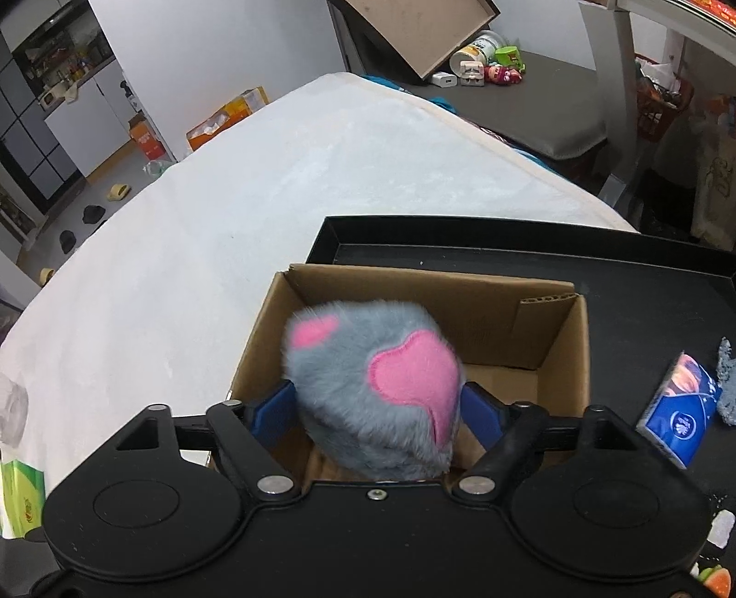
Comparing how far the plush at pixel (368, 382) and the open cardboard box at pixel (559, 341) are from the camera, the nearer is the plush.
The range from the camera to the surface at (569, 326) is 142 mm.
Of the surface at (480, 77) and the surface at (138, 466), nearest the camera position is the surface at (138, 466).
